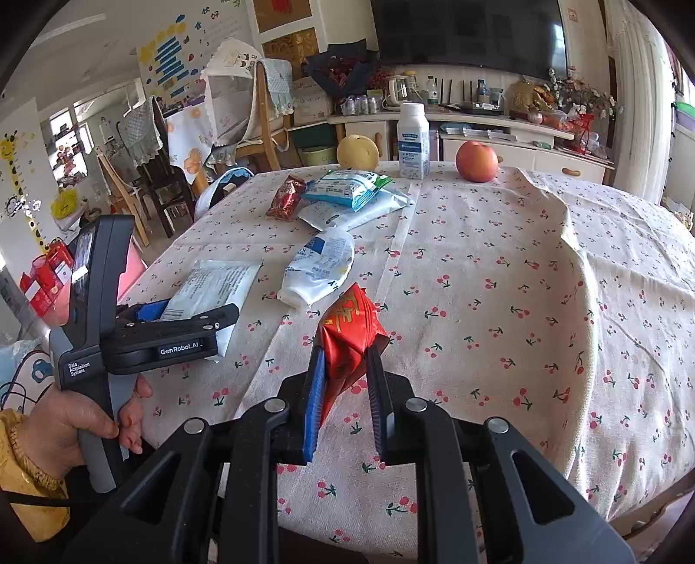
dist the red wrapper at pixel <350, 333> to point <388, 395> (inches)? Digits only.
1.5

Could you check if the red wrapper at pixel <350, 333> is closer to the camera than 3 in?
No

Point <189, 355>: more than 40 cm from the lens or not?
No

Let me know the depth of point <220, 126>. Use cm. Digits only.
116.4

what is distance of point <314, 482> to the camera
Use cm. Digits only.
12.7

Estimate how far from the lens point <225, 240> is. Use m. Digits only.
0.361

